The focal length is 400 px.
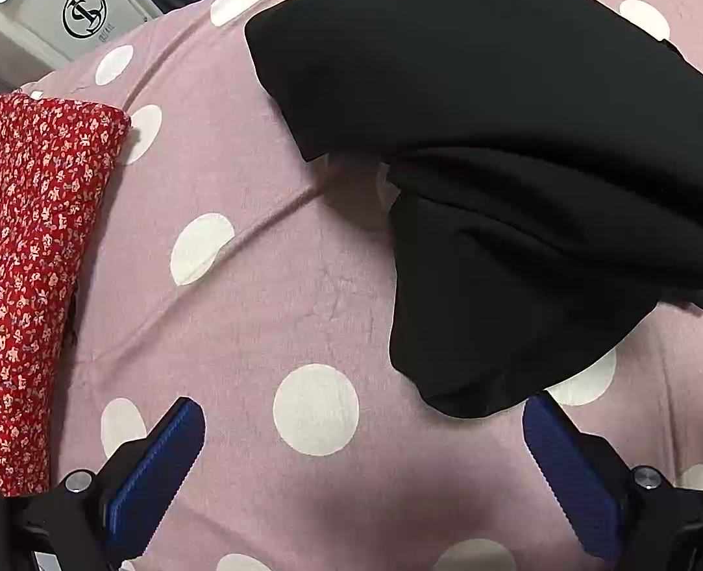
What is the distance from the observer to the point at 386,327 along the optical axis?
29.7 cm

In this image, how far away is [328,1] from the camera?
21.1 cm

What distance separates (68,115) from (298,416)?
1.248ft

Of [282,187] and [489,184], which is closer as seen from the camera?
[489,184]

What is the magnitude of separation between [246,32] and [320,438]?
34.3 centimetres

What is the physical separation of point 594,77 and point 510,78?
38mm

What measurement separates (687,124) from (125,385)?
0.446m

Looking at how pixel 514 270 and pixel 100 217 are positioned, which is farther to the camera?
pixel 100 217

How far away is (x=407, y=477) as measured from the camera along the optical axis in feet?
0.900

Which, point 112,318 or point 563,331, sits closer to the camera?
point 563,331

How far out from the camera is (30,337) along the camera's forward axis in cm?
29.0

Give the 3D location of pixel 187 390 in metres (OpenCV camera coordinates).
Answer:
(-0.144, 0.092, 0.320)

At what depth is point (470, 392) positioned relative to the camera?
20.4cm

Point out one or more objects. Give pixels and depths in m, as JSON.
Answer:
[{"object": "large black garment", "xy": [528, 157], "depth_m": 0.131}, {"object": "folded red floral cloth", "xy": [21, 267], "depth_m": 0.288}]

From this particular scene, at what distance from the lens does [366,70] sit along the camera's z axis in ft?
0.581

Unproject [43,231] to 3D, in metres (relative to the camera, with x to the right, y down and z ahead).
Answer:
(-0.299, -0.051, 0.301)

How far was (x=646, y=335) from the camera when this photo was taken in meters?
0.257

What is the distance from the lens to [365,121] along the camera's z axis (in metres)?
0.177
